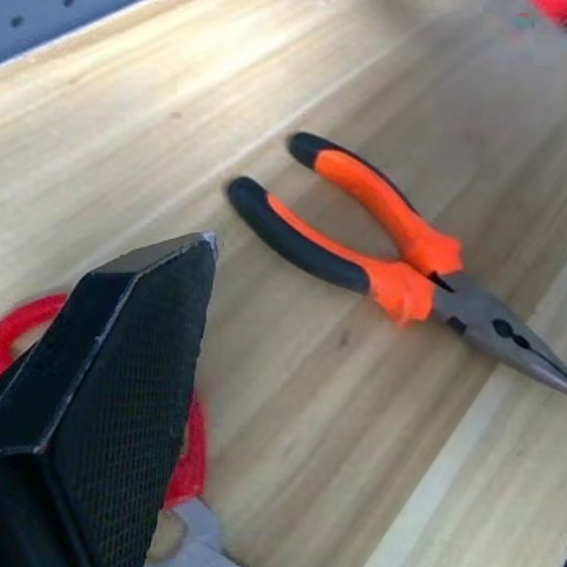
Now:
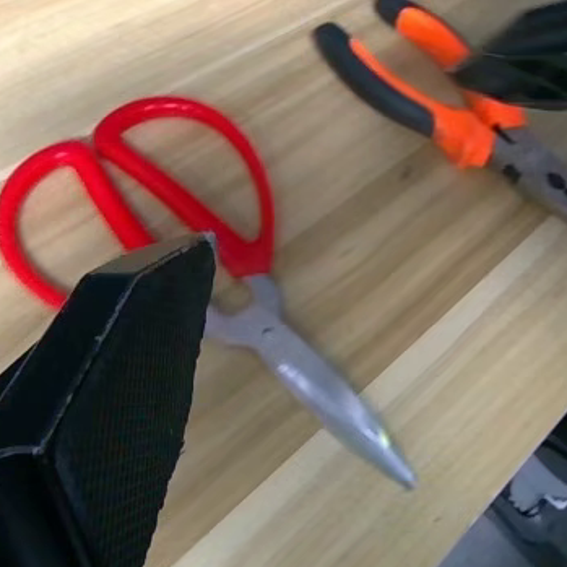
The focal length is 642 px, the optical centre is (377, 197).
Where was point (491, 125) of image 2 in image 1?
[428, 274]
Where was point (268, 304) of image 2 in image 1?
[207, 537]
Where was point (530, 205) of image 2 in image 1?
[478, 354]
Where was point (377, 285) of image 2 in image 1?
[328, 481]
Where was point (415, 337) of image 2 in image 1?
[377, 538]
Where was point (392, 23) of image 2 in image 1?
[310, 166]
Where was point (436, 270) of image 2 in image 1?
[390, 450]
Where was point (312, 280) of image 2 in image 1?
[254, 490]
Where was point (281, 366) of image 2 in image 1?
out of view
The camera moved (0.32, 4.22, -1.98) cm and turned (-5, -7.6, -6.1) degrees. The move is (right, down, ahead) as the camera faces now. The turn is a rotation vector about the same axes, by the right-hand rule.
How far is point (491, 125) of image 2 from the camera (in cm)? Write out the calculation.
Match in image 1: (428, 274)
Lens distortion: small
Without the rotation = (428, 274) rotated by (5, 7.6, 6.1) degrees = (509, 228)
Shift in y = 228 - 125 = 103 px
Pixels from centre = 228 - 197 = 31 px
Depth = (focal length * move down - pixels from centre * move ahead) / shift = (642 * 4.22 - 31 * (-1.98)) / 103 = (2709.24 - (-61.38)) / 103 = 2770.62 / 103 = 26.9 cm
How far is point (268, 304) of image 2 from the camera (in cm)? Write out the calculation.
Match in image 1: (207, 537)
Lens distortion: too large to triangulate
Depth ~ 21.5 cm
